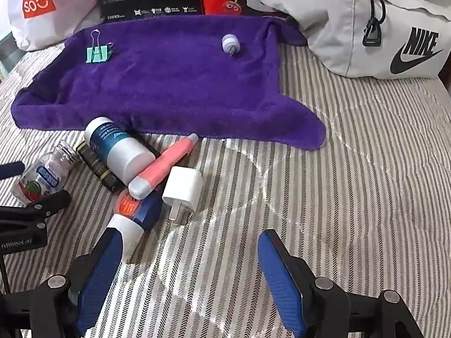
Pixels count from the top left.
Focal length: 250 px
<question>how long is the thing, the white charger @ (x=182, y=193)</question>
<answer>~4.7 centimetres</answer>
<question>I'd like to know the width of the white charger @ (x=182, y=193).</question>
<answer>~2.9 centimetres</answer>
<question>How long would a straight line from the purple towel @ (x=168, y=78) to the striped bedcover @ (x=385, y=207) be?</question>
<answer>~28.7 centimetres</answer>
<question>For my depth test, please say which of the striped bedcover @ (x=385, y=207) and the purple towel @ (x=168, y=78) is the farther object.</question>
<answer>The purple towel</answer>
